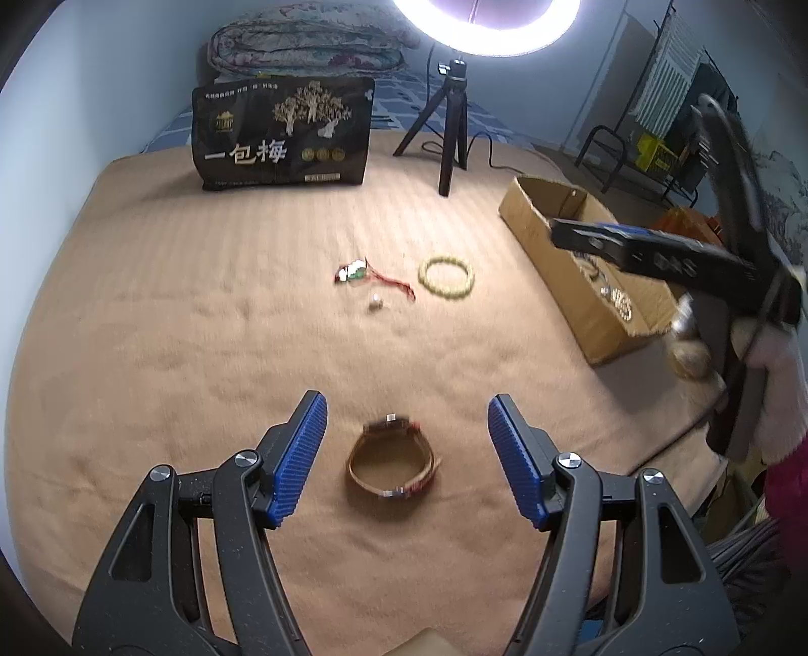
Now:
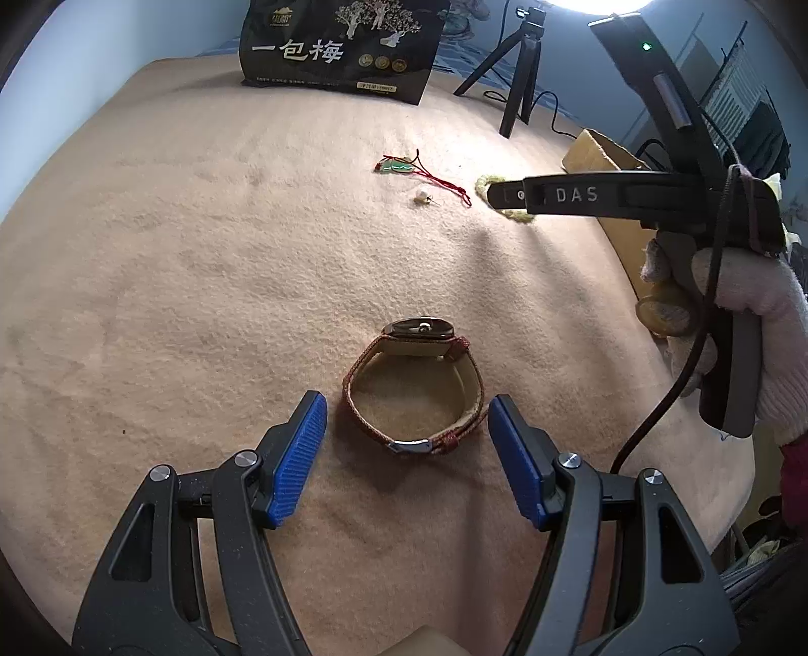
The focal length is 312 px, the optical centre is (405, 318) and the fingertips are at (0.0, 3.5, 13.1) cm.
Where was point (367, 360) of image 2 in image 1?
[357, 445]
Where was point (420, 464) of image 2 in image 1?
[401, 506]
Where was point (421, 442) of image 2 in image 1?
[398, 490]
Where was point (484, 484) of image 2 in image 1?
[451, 520]
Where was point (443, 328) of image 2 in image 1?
[402, 421]
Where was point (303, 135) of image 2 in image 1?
[270, 254]
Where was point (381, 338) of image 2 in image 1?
[363, 433]
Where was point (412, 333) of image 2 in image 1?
[382, 427]
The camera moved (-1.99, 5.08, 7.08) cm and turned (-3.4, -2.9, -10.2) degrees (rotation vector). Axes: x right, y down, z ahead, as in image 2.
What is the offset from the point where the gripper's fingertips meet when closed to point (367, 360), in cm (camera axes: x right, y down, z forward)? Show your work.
In image 1: (357, 445)
Lens distortion: too large to triangulate
Depth ≈ 12.9 cm
Right of the camera = (x − centre x) × depth ÷ focal length = (367 − 405) × 12.9 ÷ 312 = -1.6 cm
Down from the camera = (y − centre y) × depth ÷ focal length = (360 − 318) × 12.9 ÷ 312 = 1.7 cm
Offset = (right, down, depth) − fingertips = (-1.6, 1.7, 12.9) − (0.0, 3.5, 13.1) = (-1.6, -1.8, -0.2) cm
Would the fingertips close on that exact spot? maybe
